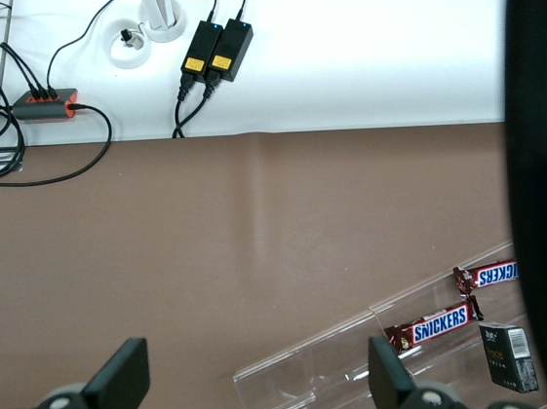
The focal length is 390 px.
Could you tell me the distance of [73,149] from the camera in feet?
2.192

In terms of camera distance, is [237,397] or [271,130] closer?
[237,397]

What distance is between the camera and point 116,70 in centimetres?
66.9

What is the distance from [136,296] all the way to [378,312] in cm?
35.6

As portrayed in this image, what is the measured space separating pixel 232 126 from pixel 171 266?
25.3cm

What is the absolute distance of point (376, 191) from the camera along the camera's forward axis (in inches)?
24.31

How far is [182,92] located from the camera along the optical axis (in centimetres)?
63.5

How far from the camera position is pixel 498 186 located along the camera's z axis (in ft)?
1.967

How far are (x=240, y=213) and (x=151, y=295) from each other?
0.588 ft

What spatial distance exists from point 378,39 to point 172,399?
65.6 cm

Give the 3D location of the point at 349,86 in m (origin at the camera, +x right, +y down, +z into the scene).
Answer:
(0.130, -0.202, 0.657)

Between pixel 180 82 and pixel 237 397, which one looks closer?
pixel 237 397

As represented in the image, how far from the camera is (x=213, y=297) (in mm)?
575

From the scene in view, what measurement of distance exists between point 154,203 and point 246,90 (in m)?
0.242

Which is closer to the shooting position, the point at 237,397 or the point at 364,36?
the point at 237,397

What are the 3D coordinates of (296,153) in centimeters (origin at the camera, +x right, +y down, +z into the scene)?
(3.9, -8.6, 64.9)

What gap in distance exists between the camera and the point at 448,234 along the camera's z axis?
0.585m

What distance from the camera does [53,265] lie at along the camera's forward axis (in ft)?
1.976

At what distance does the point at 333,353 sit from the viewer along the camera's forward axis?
1.791 ft

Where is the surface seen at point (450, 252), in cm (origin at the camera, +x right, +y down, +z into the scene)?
(26.8, 7.3, 57.6)

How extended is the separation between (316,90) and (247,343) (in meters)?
0.422
